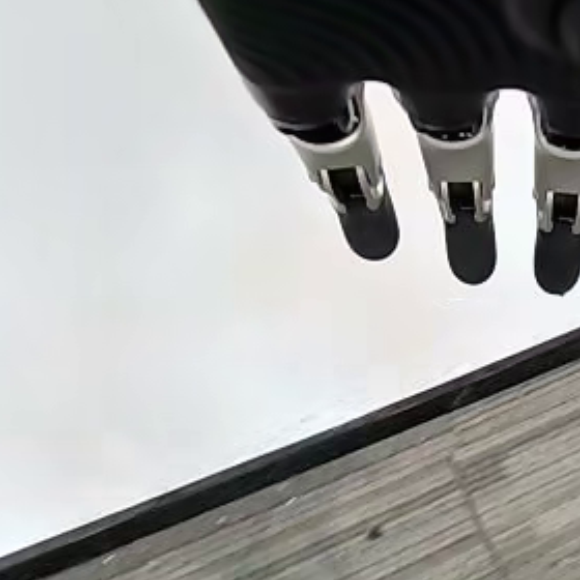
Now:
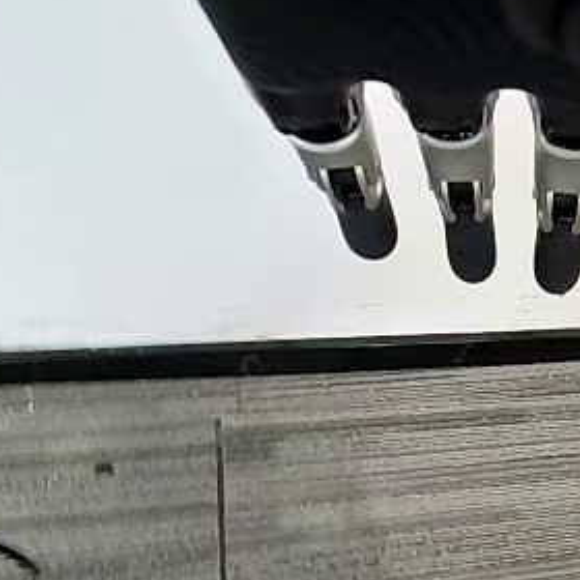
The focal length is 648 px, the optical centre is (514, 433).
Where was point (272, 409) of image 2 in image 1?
[488, 432]
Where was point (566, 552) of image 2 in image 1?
out of view
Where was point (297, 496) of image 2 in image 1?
[541, 503]
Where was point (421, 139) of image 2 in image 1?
on the gripper
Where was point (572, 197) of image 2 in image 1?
on the gripper
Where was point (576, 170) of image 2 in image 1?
on the gripper
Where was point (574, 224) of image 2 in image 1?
on the gripper
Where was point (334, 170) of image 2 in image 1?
on the gripper
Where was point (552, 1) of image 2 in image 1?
on the gripper
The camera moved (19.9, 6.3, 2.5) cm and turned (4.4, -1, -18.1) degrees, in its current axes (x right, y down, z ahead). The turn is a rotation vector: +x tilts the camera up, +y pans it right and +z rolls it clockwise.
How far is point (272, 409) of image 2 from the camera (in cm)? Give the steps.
Same point in image 1: (488, 432)
Lens distortion: small
With the camera's turn undone = (488, 432) rotated by (-4.4, 1, 18.1) degrees = (493, 475)
Disparity in x = 493 - 272 = 221 px
Pixels from centre = 493 - 514 = -21 px
Depth = (focal length * move right - pixels from centre * move ahead) / disparity = (648 * 19.9 - (-21) * 2.5) / 221 = (12895.2 - (-52.5)) / 221 = 12947.7 / 221 = 58.6 cm
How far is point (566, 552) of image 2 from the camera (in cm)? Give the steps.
Same point in image 1: out of view, so can't triangulate
Depth by eye ≈ 62.6 cm
